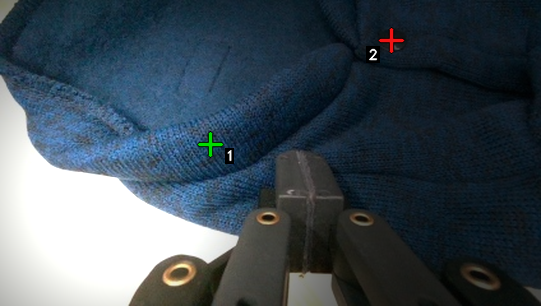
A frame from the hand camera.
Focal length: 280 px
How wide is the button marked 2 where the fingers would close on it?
1.3 centimetres
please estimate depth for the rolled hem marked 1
10.1 centimetres
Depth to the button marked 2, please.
13.6 centimetres
